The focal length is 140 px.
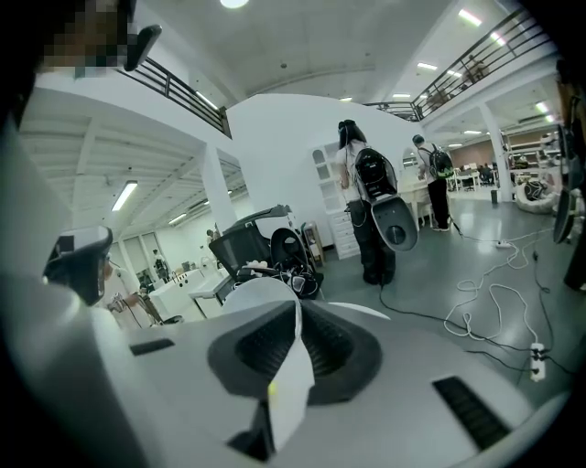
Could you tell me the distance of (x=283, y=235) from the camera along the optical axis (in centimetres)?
110.2

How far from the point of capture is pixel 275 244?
1.126 m

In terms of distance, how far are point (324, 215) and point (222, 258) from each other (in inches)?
75.66

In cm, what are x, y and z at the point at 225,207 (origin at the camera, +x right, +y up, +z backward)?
(-101.0, 33.5, -175.5)

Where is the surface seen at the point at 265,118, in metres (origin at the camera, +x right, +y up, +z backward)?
(-0.641, 2.223, -2.193)

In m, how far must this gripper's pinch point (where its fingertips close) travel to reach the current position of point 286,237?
1.016

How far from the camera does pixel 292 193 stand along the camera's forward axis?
95.70 inches

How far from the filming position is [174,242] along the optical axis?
444.8 cm

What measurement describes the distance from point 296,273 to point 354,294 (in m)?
0.739

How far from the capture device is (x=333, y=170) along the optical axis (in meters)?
2.131

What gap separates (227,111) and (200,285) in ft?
11.217

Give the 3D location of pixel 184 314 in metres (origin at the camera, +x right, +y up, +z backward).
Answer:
(-2.345, -1.702, -2.082)

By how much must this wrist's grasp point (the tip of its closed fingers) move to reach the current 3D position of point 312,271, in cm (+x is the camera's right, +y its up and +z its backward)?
(11.4, -25.8, -93.8)

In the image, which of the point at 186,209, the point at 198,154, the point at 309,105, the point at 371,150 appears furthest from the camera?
the point at 186,209

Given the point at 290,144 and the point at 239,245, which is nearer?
the point at 239,245

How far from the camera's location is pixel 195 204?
169.14 inches

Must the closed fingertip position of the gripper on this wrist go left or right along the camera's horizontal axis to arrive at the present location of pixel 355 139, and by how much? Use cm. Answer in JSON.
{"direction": "right", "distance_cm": 50.7}

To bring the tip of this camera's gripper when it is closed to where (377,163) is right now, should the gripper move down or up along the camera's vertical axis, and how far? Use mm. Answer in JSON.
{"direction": "up", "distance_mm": 600}

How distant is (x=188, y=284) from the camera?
9.443ft

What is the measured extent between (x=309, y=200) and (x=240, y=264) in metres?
1.788

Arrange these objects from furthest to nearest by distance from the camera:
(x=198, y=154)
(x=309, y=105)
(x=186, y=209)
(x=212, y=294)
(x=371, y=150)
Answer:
(x=186, y=209), (x=309, y=105), (x=198, y=154), (x=212, y=294), (x=371, y=150)

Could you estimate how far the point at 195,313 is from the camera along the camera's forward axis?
2073mm

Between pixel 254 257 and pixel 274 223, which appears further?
pixel 274 223

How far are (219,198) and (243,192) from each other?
3.336 m

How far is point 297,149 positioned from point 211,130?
1.490 metres

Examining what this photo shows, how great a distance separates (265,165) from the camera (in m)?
2.399

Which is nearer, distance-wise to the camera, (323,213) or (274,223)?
(274,223)
